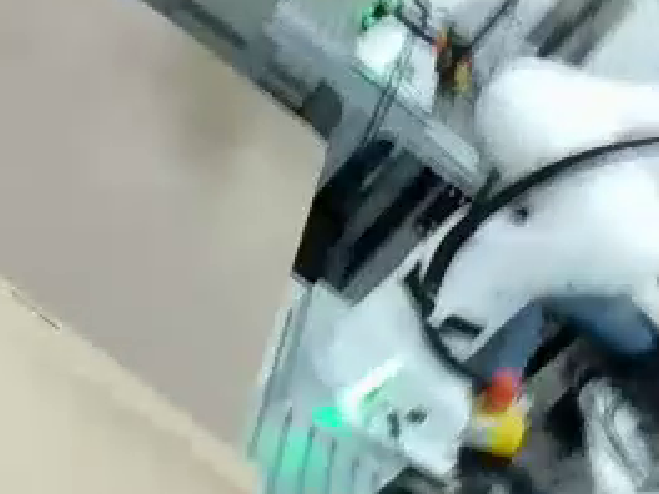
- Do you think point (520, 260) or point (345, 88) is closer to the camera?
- Point (520, 260)
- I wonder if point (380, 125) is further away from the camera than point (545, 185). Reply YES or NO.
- YES
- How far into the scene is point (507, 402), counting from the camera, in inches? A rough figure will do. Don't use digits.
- Forty inches
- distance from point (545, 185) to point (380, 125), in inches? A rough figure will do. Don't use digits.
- Forty-five inches
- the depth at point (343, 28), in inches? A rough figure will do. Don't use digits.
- Eighty-four inches
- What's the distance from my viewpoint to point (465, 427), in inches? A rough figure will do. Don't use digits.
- Thirty-nine inches
